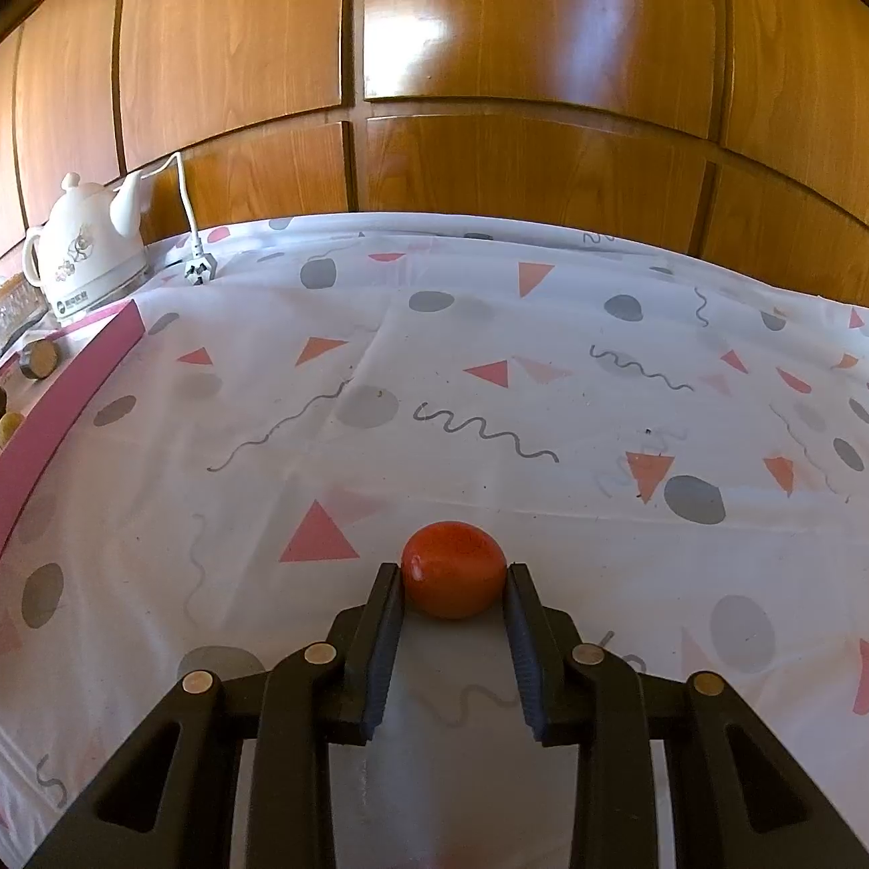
Could you tell me the width of the small red tomato?
Answer:
The width of the small red tomato is 2.9 centimetres.
What's the camera's distance to the small red tomato?
Answer:
The distance between the lens and the small red tomato is 11.0 centimetres.
